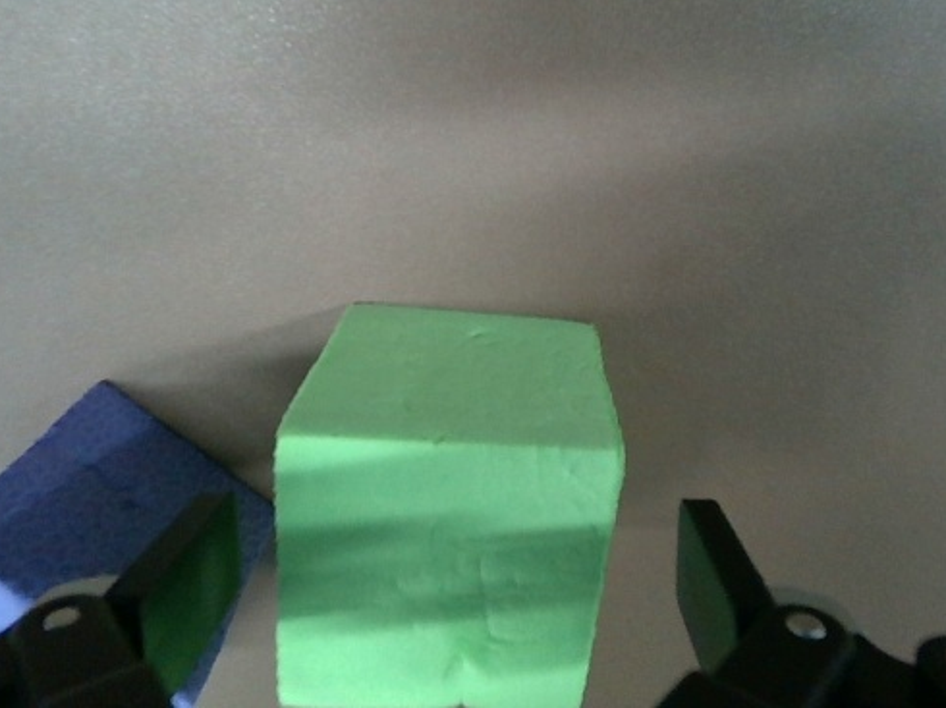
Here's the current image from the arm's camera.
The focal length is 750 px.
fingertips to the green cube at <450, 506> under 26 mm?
nope
